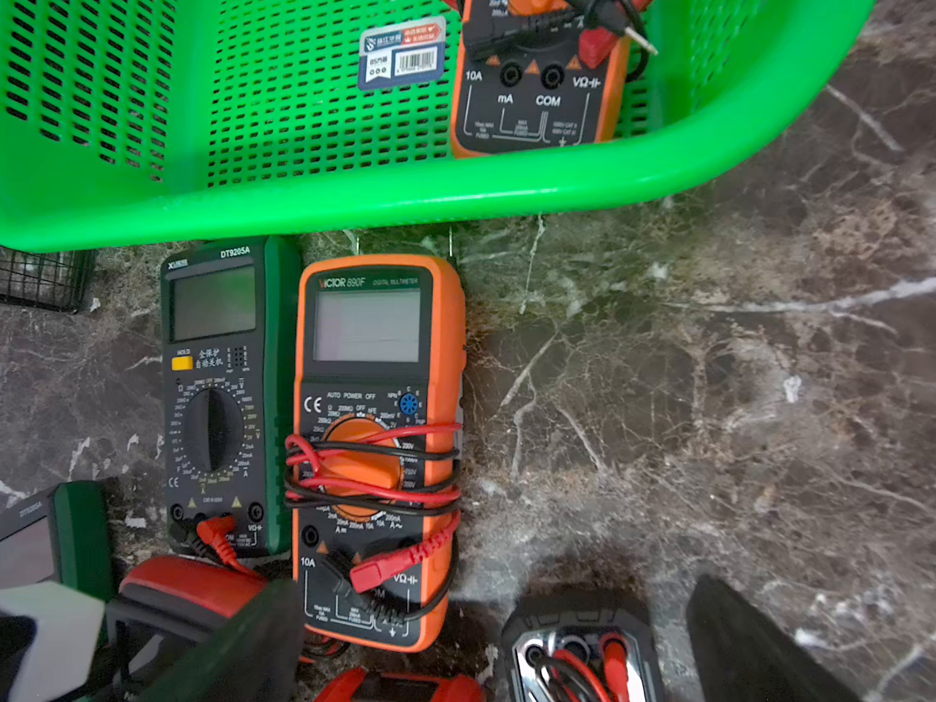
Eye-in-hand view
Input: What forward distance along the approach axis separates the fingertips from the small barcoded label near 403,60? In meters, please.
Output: 0.225 m.
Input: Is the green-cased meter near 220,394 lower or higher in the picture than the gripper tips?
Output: Higher.
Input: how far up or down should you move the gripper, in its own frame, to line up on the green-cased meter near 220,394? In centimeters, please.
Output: Down by 2.9 cm.
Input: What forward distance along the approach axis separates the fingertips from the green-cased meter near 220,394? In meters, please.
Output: 0.140 m.
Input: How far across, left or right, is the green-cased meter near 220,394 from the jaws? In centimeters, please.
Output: Left by 15.7 cm.
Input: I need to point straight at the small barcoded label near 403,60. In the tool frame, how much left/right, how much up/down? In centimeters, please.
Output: Left by 5.4 cm, up by 13.0 cm.
